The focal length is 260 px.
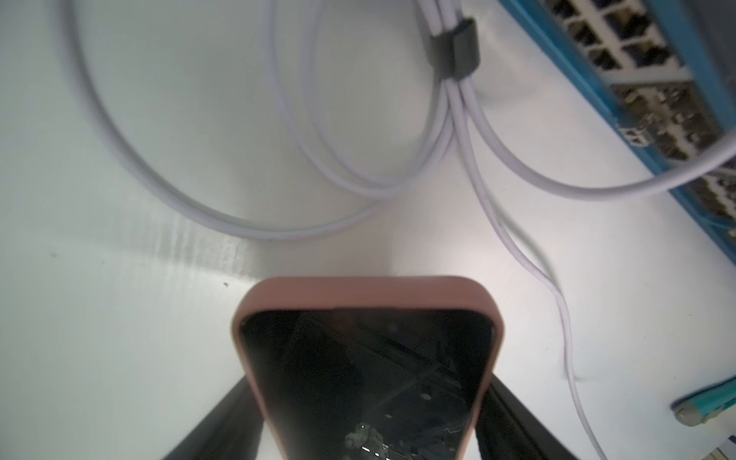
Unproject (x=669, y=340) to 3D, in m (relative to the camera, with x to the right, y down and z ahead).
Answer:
(0.264, 0.091, 0.224)

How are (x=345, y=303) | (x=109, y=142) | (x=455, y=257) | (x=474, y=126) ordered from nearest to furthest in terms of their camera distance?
(x=345, y=303), (x=109, y=142), (x=474, y=126), (x=455, y=257)

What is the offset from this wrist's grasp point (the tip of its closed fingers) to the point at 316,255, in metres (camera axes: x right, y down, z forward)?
(-0.023, -0.039, 0.022)

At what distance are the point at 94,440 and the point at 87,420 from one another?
0.049 feet

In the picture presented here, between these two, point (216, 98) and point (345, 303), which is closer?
point (345, 303)

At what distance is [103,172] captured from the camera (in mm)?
88

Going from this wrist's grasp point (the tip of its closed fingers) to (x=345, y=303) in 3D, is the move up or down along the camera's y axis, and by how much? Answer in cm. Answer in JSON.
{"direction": "up", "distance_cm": 3.3}

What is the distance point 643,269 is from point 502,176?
0.144 metres

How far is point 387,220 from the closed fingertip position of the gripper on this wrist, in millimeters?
59

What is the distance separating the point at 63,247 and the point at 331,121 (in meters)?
0.107

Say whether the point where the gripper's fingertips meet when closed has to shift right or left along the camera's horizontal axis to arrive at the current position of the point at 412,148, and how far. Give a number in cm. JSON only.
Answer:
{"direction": "right", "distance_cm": 1.9}

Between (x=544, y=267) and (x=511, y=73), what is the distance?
0.106 m

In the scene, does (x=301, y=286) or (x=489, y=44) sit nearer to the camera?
(x=301, y=286)

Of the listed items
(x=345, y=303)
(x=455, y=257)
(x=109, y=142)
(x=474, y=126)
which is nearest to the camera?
(x=345, y=303)

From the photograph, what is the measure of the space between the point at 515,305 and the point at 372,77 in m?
0.149

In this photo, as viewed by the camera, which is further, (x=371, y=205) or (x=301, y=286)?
(x=371, y=205)

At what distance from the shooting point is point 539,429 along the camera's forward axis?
6.4cm

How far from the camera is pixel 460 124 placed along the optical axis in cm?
10.2

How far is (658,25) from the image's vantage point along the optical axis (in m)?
0.072

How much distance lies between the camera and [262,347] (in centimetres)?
7.1

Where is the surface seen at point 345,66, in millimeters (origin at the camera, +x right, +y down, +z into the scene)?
(-8, -54, 91)

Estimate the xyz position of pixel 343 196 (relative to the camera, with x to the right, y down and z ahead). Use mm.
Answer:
(-10, -13, 109)

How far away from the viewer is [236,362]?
13.2cm

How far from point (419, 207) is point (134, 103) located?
110mm

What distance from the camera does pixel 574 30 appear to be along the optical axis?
89 mm

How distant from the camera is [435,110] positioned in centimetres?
10.3

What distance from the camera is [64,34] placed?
0.073 meters
